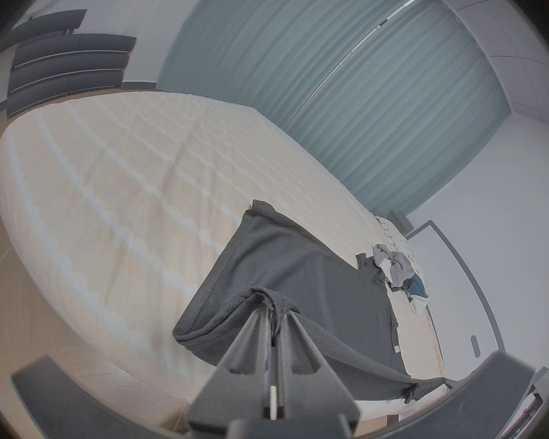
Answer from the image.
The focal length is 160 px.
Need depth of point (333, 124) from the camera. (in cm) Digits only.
136.6
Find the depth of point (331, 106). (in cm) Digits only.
127.9
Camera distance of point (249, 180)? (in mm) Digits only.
393
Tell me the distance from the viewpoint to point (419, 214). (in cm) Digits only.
150.5
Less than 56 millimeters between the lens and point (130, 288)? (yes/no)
No
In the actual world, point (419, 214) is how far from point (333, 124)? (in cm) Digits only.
139.8
